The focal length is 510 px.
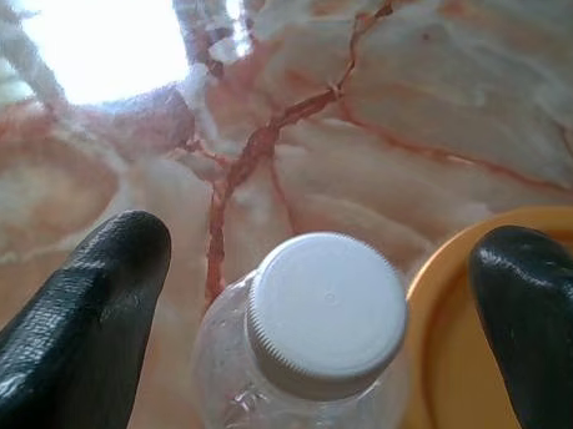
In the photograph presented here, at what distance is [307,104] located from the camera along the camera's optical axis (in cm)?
28.0

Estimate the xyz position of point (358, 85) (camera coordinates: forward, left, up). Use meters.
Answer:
(0.286, -0.041, 0.073)

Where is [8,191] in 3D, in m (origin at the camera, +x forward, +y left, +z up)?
(0.253, 0.139, 0.012)

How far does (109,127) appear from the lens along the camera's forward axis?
0.27 meters

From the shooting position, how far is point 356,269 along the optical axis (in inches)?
3.48

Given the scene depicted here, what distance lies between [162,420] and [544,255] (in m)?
0.15

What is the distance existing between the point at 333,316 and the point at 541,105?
0.24 m

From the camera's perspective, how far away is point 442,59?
0.29 meters

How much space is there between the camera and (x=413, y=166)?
25.6 centimetres

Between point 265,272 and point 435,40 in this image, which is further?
point 435,40

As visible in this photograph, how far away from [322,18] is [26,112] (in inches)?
7.19

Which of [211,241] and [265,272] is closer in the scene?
[265,272]

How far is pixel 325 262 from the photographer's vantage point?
0.09 m

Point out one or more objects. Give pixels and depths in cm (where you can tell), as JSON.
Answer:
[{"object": "small clear bottle", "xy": [305, 368]}, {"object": "white cap", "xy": [325, 309], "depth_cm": 8.4}]

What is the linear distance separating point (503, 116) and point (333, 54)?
10.2cm

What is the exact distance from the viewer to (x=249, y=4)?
0.33 metres

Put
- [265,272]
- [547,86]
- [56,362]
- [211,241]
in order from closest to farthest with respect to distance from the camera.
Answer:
[56,362]
[265,272]
[211,241]
[547,86]

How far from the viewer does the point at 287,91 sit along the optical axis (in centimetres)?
28.5
